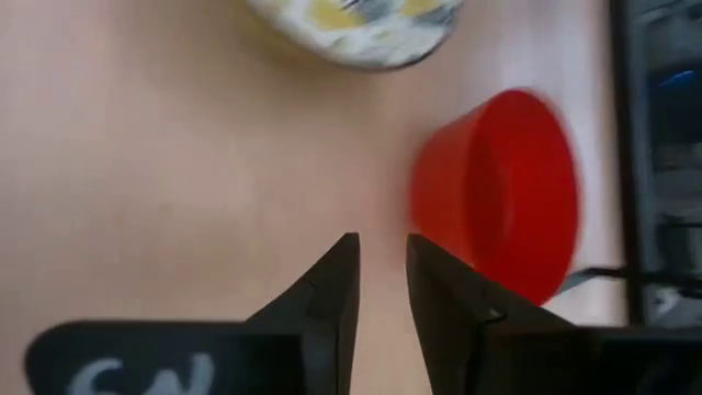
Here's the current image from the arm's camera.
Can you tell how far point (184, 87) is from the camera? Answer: 14.9 cm
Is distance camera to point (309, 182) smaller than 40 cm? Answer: Yes
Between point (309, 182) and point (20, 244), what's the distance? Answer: 11.2 cm
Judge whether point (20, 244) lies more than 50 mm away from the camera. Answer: Yes
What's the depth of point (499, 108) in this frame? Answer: 20.5 cm
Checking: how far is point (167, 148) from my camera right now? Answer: 14.4 cm
